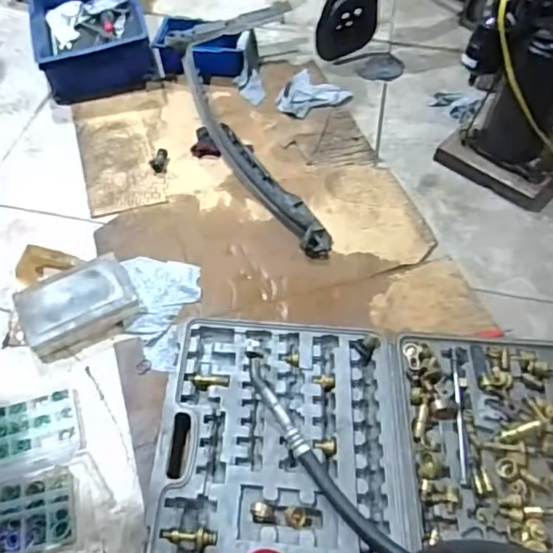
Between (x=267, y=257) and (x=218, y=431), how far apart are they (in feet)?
1.238

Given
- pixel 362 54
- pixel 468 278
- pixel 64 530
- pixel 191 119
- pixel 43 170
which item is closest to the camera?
pixel 64 530

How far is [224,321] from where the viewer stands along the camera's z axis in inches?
37.95

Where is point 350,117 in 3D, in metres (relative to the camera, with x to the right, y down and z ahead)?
(0.178, -0.388, 1.391)

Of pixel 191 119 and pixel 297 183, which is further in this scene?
pixel 191 119

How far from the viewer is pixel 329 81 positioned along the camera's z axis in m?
1.507

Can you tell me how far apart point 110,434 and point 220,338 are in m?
0.233

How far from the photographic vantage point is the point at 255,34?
153.7 centimetres

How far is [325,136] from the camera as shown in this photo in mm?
1332

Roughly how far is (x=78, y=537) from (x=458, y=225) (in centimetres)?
90.2

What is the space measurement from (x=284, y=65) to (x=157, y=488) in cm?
112.7

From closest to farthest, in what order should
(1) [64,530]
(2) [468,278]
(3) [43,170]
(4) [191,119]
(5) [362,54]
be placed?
(1) [64,530], (2) [468,278], (3) [43,170], (4) [191,119], (5) [362,54]

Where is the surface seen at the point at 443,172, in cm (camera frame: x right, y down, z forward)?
(36.2, -22.8, 126.3)

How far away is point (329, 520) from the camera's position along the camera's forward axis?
781 millimetres

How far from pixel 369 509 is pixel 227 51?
45.24 inches

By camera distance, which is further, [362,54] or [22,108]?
[362,54]

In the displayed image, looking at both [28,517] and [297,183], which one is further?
[297,183]

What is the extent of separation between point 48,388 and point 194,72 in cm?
83.6

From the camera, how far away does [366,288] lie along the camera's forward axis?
1.070 metres

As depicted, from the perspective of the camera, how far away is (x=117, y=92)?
4.592 feet

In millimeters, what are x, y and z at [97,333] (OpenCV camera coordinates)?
(-316, 100, 973)

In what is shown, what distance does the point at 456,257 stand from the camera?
115.0cm

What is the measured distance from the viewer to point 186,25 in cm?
150.3
